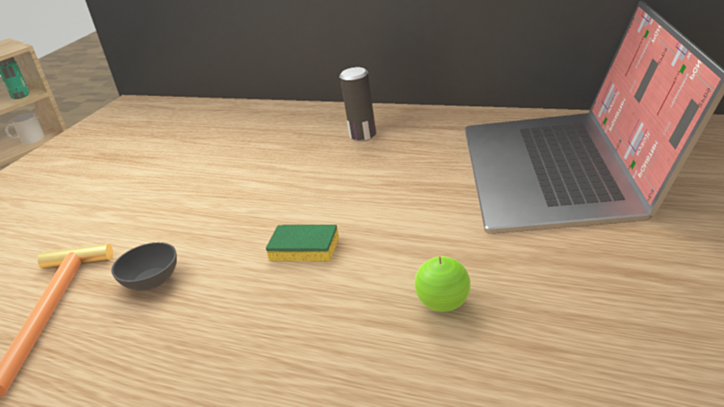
The spot at pixel <630, 179> appears at a camera distance of 0.991 m.
Comparing the spot at pixel <497, 196> and the can at <358, 104>, the smaller distance from the camera belongs to the spot at pixel <497, 196>.
The distance from the camera to the hammer at <48, 303> is 0.918 m.
From the viewpoint of this photo, the bowl at <145, 266> is 0.988 m away.
The laptop at <604, 142> has a depth from the camera of 1.105 m.
In terms of distance to the camera, between the spot at pixel <542, 215> and the spot at pixel <530, 155> the larger belongs to the spot at pixel <530, 155>.
